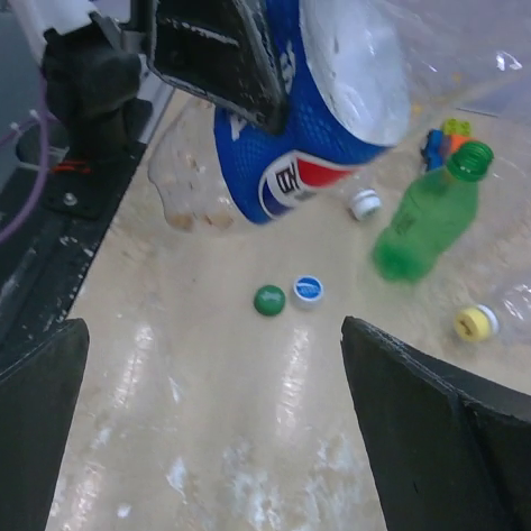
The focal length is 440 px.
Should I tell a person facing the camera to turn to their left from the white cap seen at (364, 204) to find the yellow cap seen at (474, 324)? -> yes
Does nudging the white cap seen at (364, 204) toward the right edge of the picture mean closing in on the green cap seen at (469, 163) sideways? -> yes
